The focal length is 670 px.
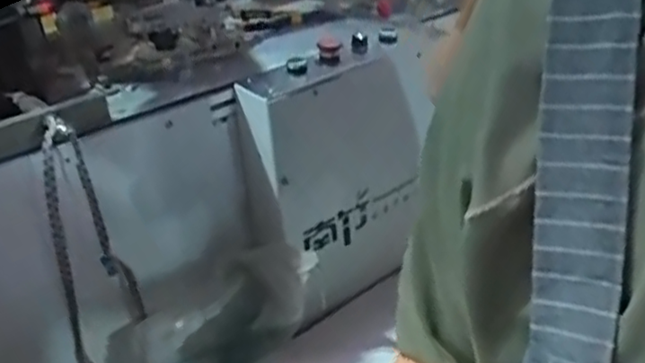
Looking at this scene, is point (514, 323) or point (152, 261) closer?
point (514, 323)

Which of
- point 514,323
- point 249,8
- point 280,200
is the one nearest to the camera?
point 514,323

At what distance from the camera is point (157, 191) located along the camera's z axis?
3.232 feet

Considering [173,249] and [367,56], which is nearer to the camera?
[367,56]

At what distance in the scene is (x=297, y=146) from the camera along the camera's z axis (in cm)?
90.2

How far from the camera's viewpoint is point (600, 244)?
0.734ft

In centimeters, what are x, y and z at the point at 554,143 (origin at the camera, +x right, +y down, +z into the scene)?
(7.9, -1.3, 22.9)

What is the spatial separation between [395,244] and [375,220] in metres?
0.064

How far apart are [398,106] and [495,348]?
2.582 feet

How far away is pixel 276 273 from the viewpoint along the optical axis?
3.309 feet

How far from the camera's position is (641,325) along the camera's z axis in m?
0.214

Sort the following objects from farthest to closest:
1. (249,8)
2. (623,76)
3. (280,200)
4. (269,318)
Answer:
(249,8), (269,318), (280,200), (623,76)

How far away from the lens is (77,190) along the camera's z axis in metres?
0.780

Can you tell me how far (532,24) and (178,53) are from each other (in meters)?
0.795

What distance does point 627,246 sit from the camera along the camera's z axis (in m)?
0.219

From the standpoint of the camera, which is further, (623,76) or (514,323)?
(514,323)

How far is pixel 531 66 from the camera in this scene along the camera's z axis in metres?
0.234

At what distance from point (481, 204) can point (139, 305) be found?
730 mm

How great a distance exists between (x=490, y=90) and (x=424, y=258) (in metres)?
0.131

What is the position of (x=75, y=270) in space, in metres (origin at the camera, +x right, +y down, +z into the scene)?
(-0.288, 0.103, 0.784)

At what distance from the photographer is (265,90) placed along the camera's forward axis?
85.7cm

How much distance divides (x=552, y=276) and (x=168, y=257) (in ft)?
3.033

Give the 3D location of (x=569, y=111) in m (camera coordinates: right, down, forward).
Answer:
(0.083, -0.023, 0.227)
